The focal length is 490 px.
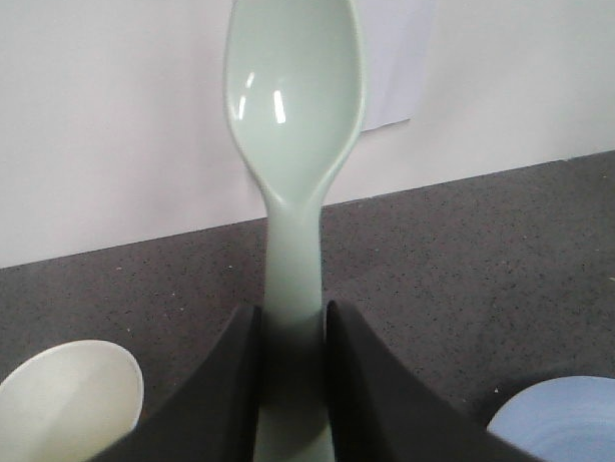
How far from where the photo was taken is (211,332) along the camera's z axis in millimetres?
470

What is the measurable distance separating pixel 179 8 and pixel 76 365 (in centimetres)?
28.5

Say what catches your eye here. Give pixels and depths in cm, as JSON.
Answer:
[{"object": "spoon", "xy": [293, 114], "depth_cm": 12.6}]

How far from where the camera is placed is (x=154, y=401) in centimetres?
42.6

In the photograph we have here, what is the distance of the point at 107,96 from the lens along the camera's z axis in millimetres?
433

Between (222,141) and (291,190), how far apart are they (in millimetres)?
395

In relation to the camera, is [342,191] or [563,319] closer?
[563,319]

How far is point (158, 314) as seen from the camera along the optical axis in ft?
1.59

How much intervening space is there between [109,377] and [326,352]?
10.63 inches

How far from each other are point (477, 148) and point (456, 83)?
0.347 ft

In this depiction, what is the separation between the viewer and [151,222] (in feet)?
1.79

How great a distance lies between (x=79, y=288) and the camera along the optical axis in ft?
1.67

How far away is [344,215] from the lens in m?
0.59

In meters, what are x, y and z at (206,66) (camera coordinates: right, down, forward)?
(-0.091, -0.149, 0.439)

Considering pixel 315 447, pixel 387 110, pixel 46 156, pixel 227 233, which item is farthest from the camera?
pixel 227 233

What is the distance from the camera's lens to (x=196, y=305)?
1.617ft

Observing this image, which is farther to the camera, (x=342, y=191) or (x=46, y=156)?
(x=342, y=191)

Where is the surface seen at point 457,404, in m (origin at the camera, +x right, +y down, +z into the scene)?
(0.122, 0.142, 0.417)
